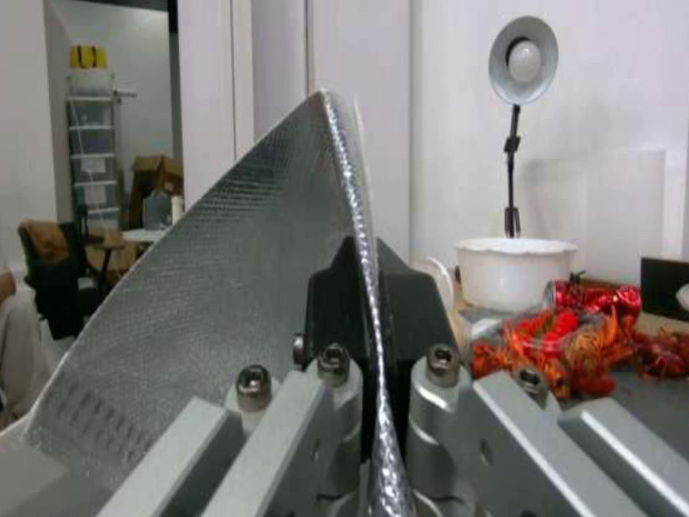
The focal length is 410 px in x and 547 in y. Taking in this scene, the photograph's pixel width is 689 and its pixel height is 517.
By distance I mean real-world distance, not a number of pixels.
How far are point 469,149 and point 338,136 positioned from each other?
125.3 cm

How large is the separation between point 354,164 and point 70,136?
13.224ft

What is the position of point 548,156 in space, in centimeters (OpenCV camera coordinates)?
(52.1, -19.6, 104.5)

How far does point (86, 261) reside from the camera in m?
2.653

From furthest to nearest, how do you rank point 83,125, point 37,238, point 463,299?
1. point 83,125
2. point 37,238
3. point 463,299

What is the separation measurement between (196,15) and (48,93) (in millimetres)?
2599

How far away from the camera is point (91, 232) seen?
11.016 ft

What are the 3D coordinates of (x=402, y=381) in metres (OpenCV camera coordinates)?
(0.014, 0.023, 0.101)

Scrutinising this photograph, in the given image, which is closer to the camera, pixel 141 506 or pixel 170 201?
pixel 141 506

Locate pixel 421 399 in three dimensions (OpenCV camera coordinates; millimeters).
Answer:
(17, 24, 93)

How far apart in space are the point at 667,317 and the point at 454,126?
0.781 meters

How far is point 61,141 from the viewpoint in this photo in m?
3.178

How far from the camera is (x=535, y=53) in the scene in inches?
29.92

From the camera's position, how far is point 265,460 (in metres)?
0.068

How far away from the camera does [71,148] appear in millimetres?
3342

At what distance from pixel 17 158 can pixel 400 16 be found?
2.995 meters

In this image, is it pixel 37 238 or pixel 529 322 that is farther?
pixel 37 238

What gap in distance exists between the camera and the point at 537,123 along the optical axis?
1075 mm

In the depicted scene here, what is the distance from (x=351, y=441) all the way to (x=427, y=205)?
1.471 meters

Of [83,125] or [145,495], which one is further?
[83,125]

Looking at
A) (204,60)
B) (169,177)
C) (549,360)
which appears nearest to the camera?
(549,360)

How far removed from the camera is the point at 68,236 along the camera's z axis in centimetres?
238.0

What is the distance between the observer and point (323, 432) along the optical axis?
8.3 centimetres
